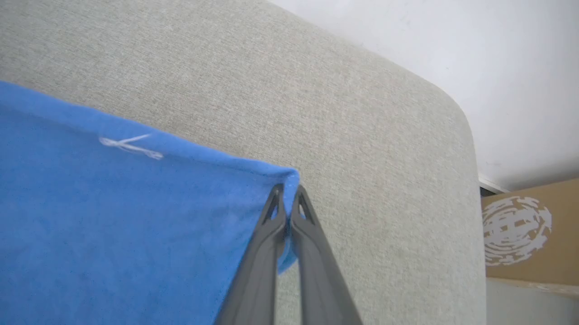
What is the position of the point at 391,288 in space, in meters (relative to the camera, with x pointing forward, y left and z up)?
(0.184, -0.085, -0.092)

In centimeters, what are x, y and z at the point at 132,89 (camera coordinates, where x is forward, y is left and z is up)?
(16.6, 11.9, 6.8)

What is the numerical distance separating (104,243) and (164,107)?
4.03 inches

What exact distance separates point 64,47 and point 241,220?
193 millimetres

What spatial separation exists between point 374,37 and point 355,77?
0.213 m

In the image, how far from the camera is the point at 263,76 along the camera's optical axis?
209mm

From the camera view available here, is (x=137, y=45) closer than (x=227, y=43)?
Yes

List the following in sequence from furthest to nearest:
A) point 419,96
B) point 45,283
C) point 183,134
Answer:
point 419,96
point 183,134
point 45,283

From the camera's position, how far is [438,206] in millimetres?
232

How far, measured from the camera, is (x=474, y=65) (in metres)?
0.390

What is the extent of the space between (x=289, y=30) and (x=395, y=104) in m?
0.148

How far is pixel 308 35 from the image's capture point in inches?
10.22

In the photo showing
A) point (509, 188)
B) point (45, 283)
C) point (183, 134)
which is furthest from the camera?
point (509, 188)

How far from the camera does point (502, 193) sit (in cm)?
68.2

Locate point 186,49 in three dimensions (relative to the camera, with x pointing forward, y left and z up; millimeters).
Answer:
(194, 91, 114)

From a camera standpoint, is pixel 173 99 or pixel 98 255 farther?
pixel 173 99

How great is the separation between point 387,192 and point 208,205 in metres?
0.160

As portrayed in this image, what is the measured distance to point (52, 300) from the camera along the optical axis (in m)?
0.113

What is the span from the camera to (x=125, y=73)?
169 mm

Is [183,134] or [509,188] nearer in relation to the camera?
[183,134]

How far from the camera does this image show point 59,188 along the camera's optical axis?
0.129 metres

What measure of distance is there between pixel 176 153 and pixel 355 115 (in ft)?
0.565

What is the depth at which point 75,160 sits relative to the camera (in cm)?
13.5
